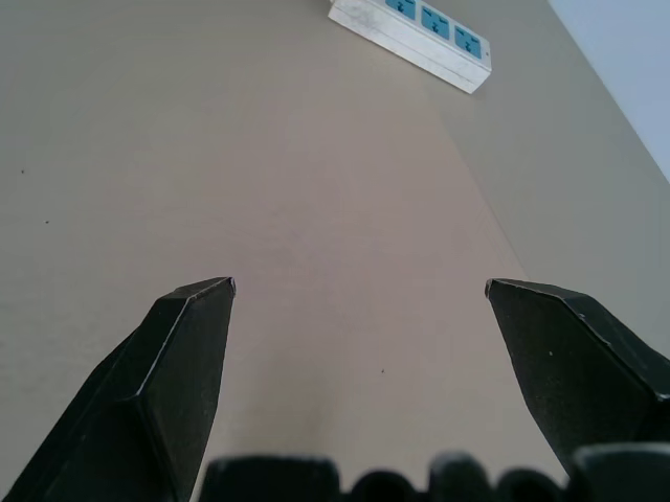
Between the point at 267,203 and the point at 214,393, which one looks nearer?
the point at 214,393

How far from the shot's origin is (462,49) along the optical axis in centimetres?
41.6

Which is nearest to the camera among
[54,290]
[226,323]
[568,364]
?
[568,364]

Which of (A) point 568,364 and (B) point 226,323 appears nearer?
(A) point 568,364

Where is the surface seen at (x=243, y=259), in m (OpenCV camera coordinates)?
(-0.053, 0.006, 0.255)

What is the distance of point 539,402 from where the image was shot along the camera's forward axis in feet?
0.266

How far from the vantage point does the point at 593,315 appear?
0.230 ft

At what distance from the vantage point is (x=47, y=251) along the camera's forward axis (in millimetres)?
212

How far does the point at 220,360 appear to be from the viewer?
0.309 ft

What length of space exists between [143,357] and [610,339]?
7.4cm

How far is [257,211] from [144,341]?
0.701 ft

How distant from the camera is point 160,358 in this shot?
0.207 ft

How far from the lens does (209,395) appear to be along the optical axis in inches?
3.32

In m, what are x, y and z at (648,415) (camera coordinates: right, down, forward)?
(0.045, 0.024, 0.058)

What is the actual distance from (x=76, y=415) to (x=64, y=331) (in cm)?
17.5

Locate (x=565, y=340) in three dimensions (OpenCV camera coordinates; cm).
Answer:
(4.2, 1.6, 7.3)

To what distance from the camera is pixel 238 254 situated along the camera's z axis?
256 millimetres

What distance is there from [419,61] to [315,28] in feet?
0.370

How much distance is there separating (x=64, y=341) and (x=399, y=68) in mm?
385

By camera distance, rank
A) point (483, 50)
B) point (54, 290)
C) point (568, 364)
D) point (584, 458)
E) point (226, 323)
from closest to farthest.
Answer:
point (584, 458), point (568, 364), point (226, 323), point (54, 290), point (483, 50)

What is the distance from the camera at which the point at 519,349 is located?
0.290 ft

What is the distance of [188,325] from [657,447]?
7.6 cm

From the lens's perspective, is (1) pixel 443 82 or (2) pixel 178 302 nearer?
(2) pixel 178 302
